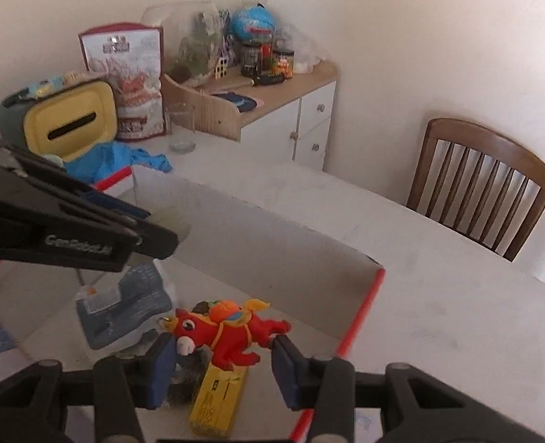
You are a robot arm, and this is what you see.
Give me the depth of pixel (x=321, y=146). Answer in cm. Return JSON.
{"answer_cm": 118.6}
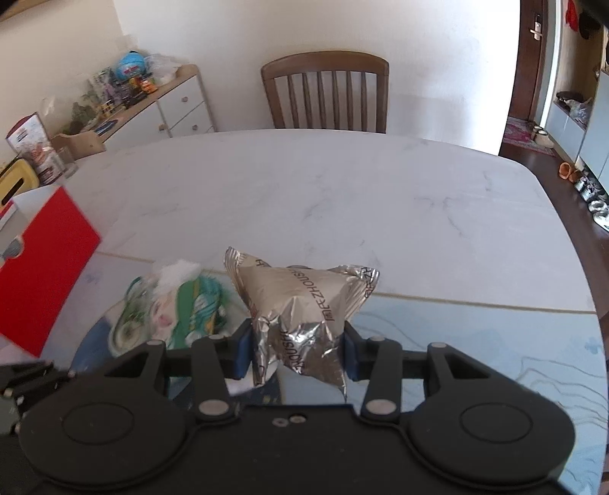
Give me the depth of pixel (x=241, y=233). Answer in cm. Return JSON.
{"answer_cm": 30.4}
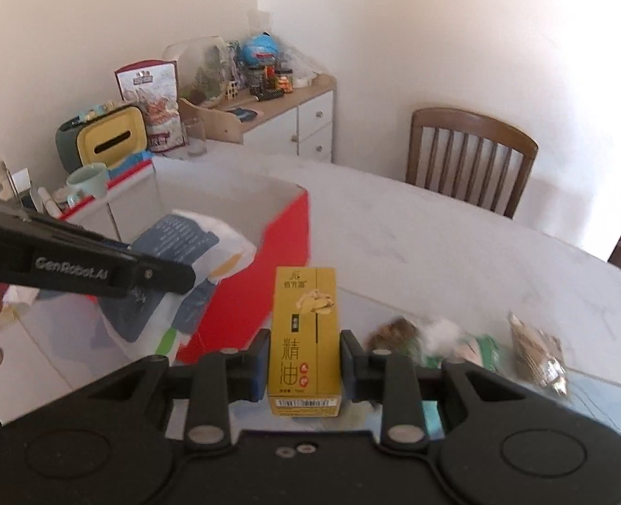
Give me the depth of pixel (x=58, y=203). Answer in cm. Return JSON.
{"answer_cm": 54.7}
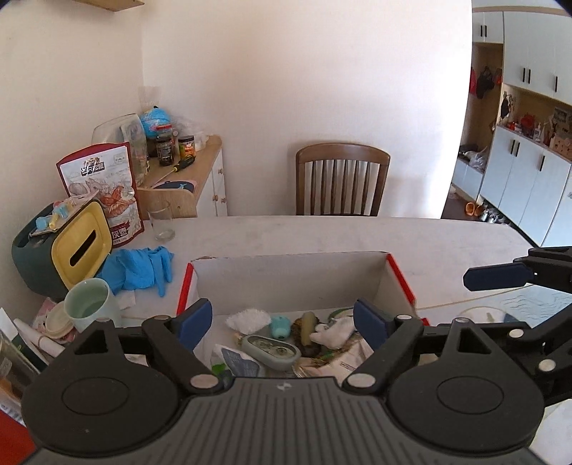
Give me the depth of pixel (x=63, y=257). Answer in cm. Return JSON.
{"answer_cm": 32.8}
